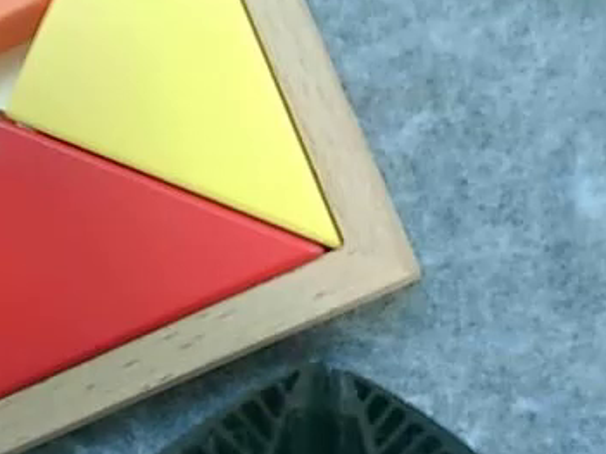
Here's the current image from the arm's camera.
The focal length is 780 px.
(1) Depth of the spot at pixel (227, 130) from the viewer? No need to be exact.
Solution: roughly 14 centimetres
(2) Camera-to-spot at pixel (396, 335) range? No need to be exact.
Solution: roughly 14 centimetres
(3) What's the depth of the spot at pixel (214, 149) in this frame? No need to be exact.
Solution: roughly 14 centimetres
